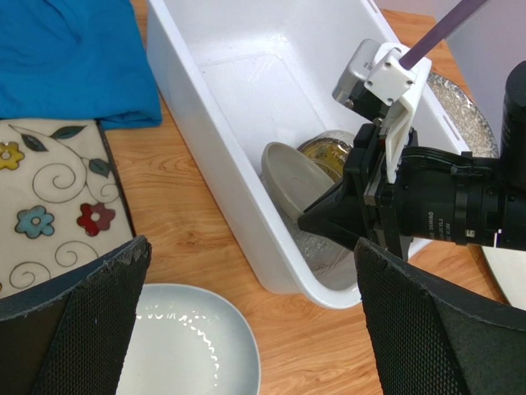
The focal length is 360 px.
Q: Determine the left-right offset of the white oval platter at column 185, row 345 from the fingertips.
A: Close to 7.2 centimetres left.
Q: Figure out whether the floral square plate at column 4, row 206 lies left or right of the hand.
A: Left!
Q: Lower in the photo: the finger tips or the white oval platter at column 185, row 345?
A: In the photo, the white oval platter at column 185, row 345 appears lower than the finger tips.
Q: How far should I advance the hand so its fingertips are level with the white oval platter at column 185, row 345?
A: It's 4.4 centimetres.
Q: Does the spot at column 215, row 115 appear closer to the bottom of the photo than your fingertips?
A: No.
